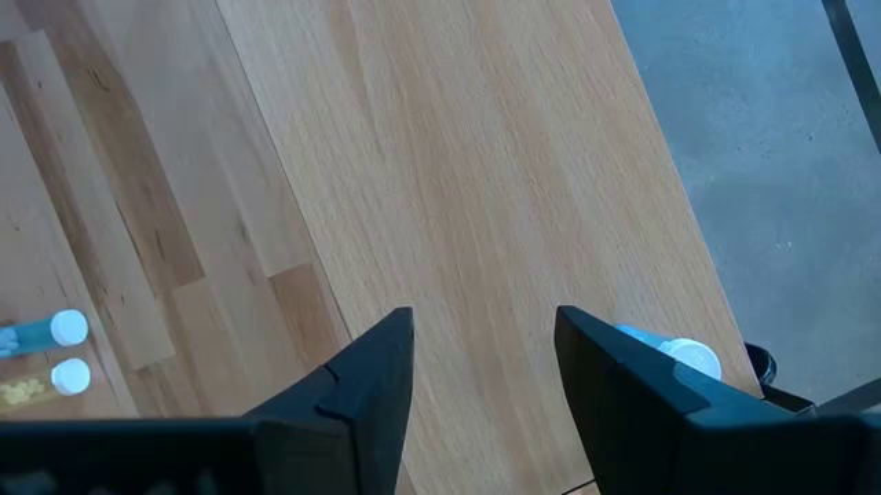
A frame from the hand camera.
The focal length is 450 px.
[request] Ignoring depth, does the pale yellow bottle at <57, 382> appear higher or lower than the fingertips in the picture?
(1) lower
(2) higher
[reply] 1
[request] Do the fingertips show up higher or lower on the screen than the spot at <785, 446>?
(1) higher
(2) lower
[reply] 1
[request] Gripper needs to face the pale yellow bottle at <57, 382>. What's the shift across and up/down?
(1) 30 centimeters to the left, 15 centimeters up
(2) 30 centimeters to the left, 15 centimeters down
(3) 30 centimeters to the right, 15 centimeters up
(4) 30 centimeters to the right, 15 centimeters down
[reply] 2
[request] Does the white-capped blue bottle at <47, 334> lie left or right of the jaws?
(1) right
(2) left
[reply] 2
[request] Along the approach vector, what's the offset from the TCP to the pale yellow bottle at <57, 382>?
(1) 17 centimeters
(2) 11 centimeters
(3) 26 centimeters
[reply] 1
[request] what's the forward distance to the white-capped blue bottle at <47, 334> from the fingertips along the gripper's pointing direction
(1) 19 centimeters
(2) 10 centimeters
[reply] 1
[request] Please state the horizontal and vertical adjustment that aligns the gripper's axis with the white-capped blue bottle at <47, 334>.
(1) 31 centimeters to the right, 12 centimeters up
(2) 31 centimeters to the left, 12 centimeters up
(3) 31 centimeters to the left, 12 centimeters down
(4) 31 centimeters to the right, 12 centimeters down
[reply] 3
